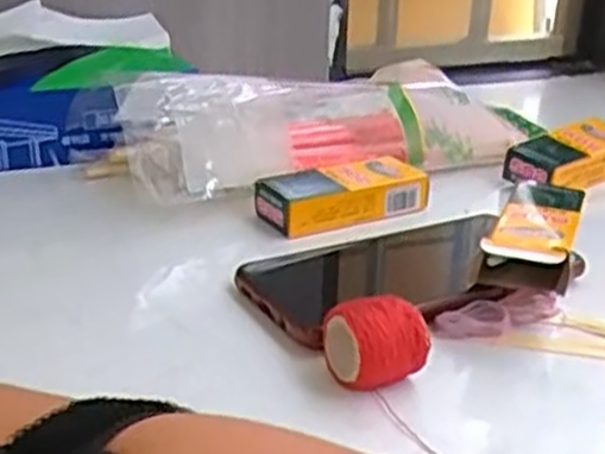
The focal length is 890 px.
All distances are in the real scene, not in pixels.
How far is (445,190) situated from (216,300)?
0.540ft

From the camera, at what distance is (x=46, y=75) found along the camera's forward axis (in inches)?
21.80

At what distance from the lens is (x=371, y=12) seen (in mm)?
888

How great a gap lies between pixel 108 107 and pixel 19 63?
0.064 m

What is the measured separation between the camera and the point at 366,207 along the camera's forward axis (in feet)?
1.663

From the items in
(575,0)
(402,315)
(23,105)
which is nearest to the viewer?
(402,315)

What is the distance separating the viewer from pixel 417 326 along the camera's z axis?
0.351 m

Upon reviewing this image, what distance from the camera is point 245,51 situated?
719mm

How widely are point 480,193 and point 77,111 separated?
26.1cm

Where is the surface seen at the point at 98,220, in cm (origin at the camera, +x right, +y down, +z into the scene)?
(-12.6, -0.4, 55.1)

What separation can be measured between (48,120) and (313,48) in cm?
25.3

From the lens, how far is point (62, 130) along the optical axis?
0.558m

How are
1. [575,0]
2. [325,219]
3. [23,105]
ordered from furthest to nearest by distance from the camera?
[575,0]
[23,105]
[325,219]

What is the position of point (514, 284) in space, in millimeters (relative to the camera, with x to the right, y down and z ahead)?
(100, 27, 420)

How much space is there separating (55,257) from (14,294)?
0.110 ft

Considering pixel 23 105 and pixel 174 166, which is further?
pixel 23 105

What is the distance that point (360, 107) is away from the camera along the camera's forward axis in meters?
0.592

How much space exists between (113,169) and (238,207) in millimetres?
96

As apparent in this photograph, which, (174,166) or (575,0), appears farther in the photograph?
(575,0)

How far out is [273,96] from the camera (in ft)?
1.733

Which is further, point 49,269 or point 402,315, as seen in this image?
point 49,269

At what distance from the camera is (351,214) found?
0.504 m

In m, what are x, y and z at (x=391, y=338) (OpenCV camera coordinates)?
(0.035, 0.043, 0.343)
